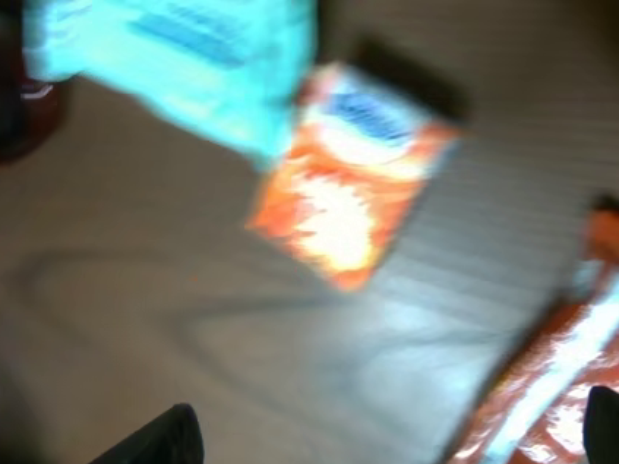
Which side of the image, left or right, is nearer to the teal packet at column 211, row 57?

left

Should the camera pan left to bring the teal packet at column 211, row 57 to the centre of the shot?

yes

